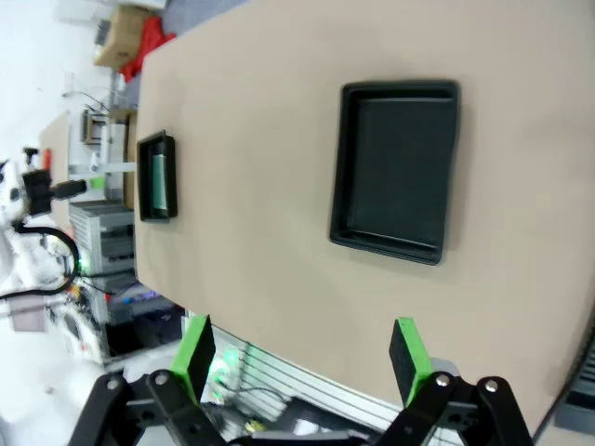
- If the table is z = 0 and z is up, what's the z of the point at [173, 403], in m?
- Around 0.326 m.
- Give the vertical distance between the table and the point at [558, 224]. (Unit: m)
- Around 0.000 m.
